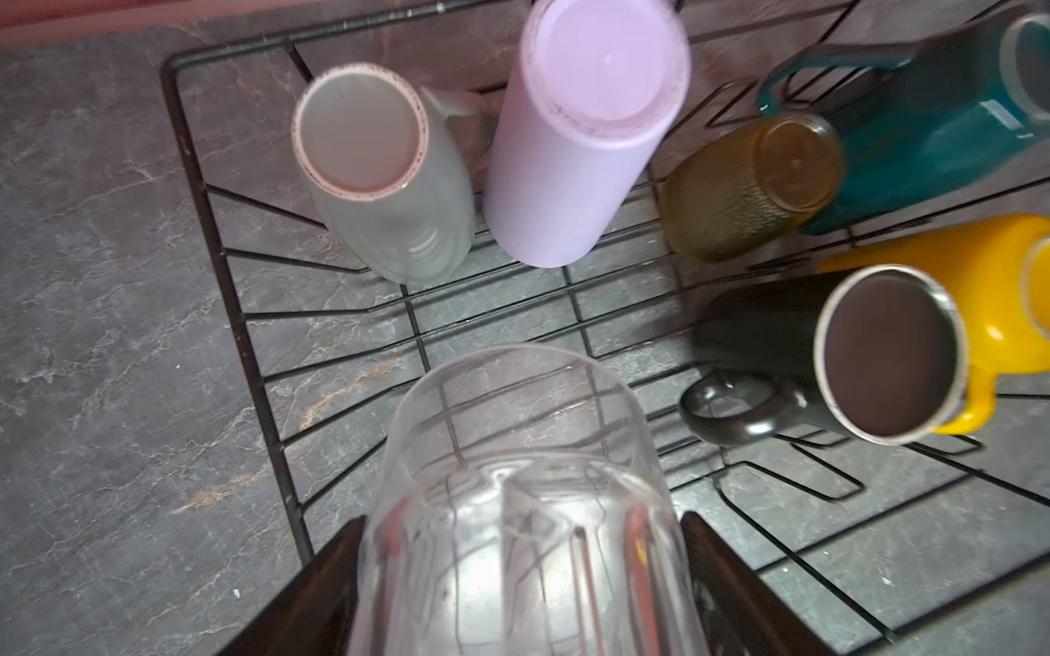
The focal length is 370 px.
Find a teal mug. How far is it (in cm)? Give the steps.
Pixel: (946, 107)
Edges: (898, 43), (948, 191)
Size in the image = sqrt((948 - 898)**2 + (191 - 43)**2) = 156 px
Physical size ~ 7.8 cm
Distance = focal length * physical size / size in the image = 370 * 7.8 / 156 = 18.5 cm
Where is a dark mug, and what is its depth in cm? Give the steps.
Pixel: (836, 351)
Edges: (822, 273), (823, 428)
Size in the image = sqrt((823 - 822)**2 + (428 - 273)**2) = 155 px
Physical size ~ 7.2 cm
Distance = focal length * physical size / size in the image = 370 * 7.2 / 155 = 17.2 cm
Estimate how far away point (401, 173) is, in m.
0.15
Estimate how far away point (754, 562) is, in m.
0.30
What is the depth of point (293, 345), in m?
0.26
